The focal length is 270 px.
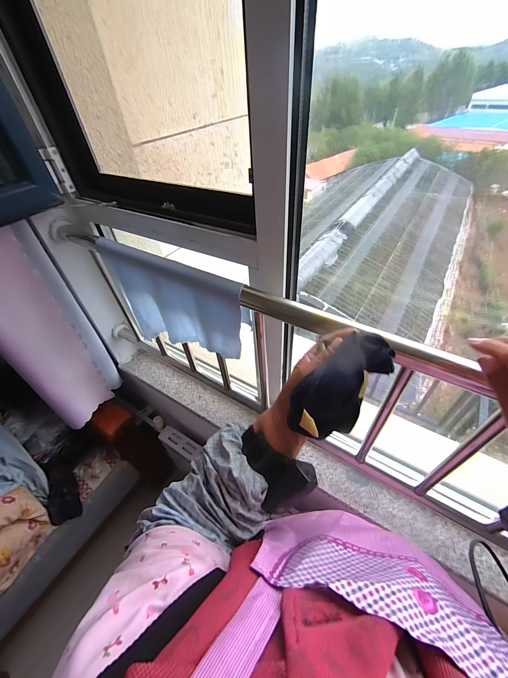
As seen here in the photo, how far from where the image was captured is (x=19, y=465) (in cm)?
82.3

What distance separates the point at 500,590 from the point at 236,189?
916 mm

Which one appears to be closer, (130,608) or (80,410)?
(130,608)

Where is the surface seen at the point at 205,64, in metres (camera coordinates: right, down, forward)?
(-0.068, -0.387, 0.382)

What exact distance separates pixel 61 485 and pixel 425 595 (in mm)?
1094

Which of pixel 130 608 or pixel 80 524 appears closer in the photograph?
pixel 130 608

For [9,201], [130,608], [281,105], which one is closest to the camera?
[130,608]

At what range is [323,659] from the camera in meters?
0.16

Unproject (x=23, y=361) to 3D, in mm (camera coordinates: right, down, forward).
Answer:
(-568, 55, 666)

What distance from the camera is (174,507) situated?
31.1 centimetres

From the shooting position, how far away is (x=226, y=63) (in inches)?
14.47

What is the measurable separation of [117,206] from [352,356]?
60.6 cm

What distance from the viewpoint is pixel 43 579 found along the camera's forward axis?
0.87m

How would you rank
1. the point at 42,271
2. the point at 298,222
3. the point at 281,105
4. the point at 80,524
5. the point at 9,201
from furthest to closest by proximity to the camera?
the point at 80,524
the point at 42,271
the point at 9,201
the point at 298,222
the point at 281,105

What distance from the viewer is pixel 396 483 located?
589 mm

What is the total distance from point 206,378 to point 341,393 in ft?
1.80

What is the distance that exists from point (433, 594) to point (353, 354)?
0.20 meters

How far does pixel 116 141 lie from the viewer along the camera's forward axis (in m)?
0.56

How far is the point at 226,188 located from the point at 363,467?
647 mm

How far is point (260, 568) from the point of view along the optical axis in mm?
214

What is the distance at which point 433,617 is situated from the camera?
7.64 inches

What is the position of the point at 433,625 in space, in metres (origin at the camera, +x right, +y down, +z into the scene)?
(0.125, 0.199, 0.189)

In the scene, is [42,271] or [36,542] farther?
[36,542]
